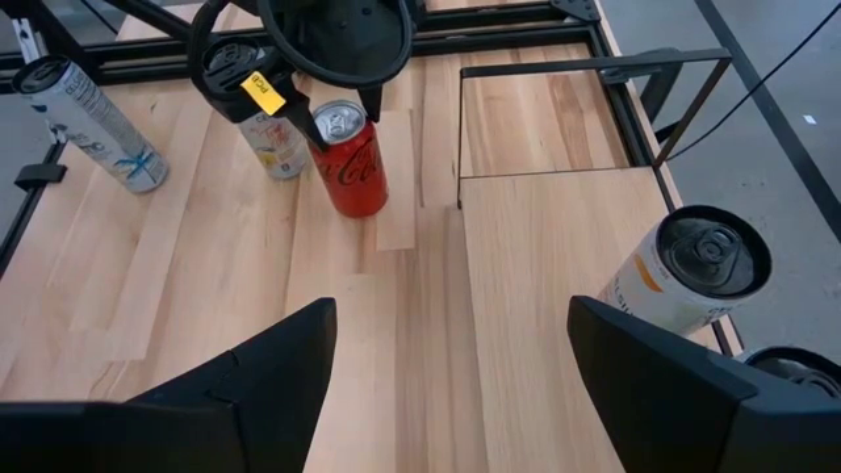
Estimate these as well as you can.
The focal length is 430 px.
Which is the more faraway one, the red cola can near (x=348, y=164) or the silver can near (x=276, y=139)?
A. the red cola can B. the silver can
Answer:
B.
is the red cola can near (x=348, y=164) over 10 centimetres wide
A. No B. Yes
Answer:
A.
